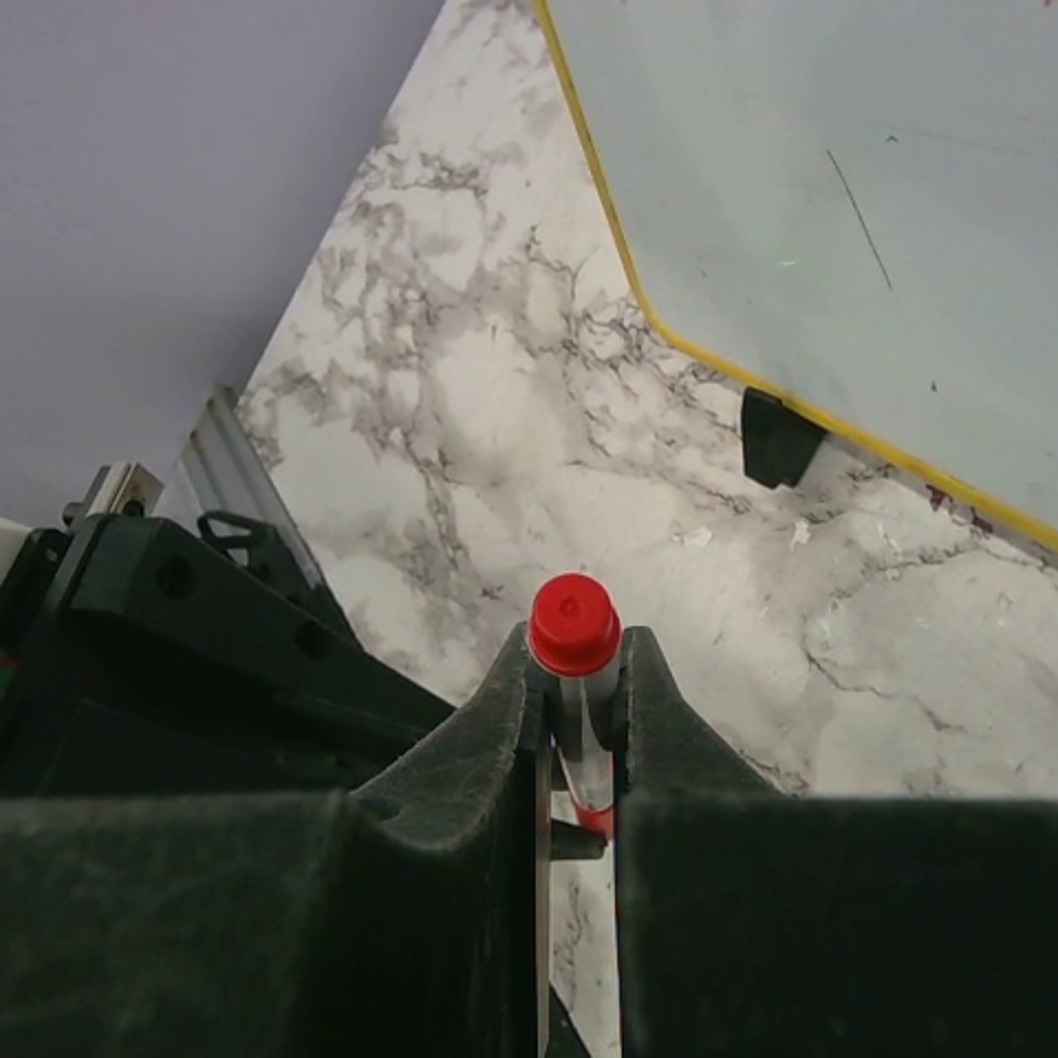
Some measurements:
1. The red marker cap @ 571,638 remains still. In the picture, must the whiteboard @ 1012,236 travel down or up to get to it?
Down
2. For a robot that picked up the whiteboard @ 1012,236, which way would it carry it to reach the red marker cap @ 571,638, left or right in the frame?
Left
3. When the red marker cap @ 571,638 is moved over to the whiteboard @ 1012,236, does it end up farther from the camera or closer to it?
Farther
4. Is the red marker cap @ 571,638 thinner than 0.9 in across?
Yes
